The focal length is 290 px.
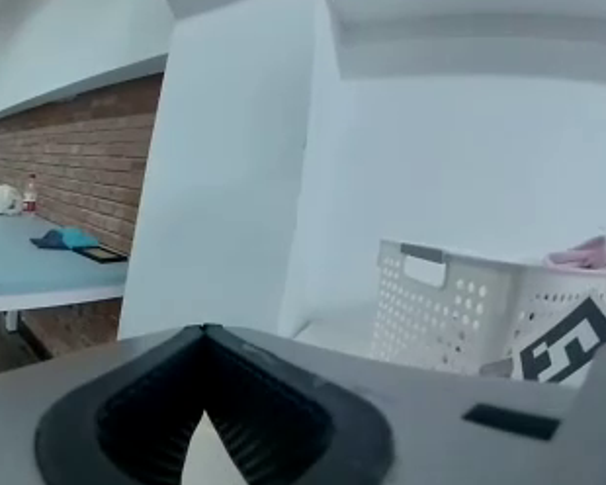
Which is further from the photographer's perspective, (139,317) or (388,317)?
(139,317)

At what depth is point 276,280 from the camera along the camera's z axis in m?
0.516

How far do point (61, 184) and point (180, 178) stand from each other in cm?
98.6

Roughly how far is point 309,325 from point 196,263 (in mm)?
280

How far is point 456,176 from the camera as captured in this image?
600mm

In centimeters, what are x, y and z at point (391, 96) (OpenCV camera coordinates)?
(21.3, -31.0, 63.1)

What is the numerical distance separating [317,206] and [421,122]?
29.0 cm

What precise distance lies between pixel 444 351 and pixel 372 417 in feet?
0.945

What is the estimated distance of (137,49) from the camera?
72.2 centimetres

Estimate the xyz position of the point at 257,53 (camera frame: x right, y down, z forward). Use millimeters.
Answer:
(-72, -380, 522)

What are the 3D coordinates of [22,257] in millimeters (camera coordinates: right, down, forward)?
(-705, 74, 542)

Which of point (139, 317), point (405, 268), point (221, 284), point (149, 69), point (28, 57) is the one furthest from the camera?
point (28, 57)

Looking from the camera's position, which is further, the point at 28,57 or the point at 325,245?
the point at 28,57

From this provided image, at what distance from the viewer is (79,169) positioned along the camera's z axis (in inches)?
39.93

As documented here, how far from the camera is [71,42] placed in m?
0.877

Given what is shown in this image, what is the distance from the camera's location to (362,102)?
650 millimetres

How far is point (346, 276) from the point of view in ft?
2.204

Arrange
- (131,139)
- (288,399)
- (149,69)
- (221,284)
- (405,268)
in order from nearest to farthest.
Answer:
(288,399), (405,268), (221,284), (149,69), (131,139)

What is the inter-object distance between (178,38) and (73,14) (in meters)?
1.056

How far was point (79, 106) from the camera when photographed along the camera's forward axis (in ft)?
3.364

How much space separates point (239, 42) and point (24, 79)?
1.694 meters

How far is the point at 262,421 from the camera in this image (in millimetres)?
86

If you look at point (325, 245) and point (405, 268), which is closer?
point (405, 268)
